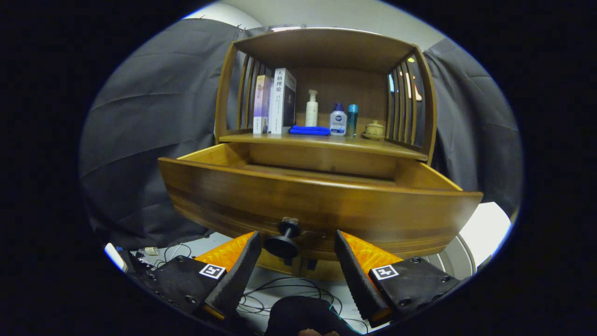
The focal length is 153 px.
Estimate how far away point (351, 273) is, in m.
0.082
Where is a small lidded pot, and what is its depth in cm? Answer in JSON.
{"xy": [375, 129], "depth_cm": 47.1}
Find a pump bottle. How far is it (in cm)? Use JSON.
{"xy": [312, 108], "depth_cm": 48.9}
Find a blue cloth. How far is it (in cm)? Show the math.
Position in the image: (309, 130)
Edges: (290, 129), (330, 131)
Size in the image = sqrt((330 - 290)^2 + (131 - 129)^2) = 40 px
Physical size ≈ 12.6 cm
Depth = focal length * physical size / size in the image = 153 * 12.6 / 40 = 48.2 cm
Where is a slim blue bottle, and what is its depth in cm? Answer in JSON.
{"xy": [352, 120], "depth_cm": 47.7}
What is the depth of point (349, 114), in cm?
47.5
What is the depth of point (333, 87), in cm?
53.2
